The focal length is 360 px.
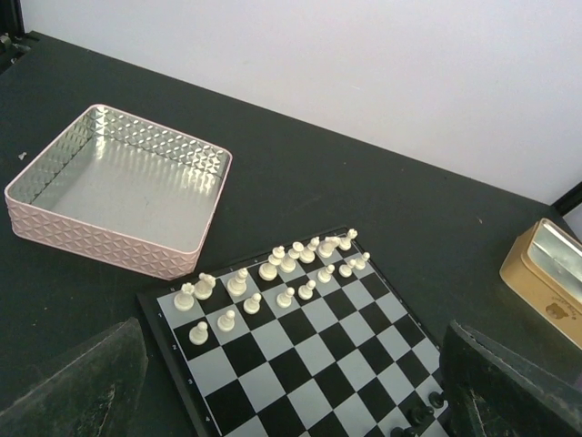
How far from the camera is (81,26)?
0.565 meters

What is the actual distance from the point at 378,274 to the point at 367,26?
40.4cm

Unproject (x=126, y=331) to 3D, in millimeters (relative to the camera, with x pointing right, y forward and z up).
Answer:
(-40, 86, -27)

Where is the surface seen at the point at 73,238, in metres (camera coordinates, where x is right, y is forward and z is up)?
(-0.199, 0.321, -0.015)

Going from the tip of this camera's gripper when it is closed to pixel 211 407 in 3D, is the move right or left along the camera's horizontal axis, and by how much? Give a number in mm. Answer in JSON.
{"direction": "left", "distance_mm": 65}

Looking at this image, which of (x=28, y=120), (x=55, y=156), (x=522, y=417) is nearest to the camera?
(x=522, y=417)

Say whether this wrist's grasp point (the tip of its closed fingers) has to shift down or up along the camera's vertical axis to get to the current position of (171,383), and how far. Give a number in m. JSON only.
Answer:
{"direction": "down", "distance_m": 0.100}

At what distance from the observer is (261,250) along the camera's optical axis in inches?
16.68

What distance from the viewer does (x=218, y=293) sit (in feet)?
1.140

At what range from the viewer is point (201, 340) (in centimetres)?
30.8

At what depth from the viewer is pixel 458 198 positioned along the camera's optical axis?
70.0cm

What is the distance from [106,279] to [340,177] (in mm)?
382

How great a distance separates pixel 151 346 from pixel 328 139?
0.475 metres

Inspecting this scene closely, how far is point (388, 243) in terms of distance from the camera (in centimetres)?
52.2

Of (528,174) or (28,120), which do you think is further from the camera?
(528,174)

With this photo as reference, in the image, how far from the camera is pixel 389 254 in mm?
507

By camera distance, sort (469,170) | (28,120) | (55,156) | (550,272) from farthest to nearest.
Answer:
(469,170) > (550,272) > (28,120) > (55,156)

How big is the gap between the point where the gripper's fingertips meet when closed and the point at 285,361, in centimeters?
25.1

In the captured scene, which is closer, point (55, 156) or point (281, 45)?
point (55, 156)

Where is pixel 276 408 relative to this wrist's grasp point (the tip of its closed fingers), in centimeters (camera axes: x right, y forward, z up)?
(-1.4, 20.2, -12.4)

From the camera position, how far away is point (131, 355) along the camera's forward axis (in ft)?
0.288

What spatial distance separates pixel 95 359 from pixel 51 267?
305 mm

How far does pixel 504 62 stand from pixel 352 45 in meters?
0.277

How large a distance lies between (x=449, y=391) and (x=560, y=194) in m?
1.013

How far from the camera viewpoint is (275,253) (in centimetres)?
35.9

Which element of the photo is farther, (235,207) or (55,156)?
(235,207)

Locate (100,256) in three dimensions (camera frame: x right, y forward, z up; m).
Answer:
(-0.182, 0.336, -0.033)
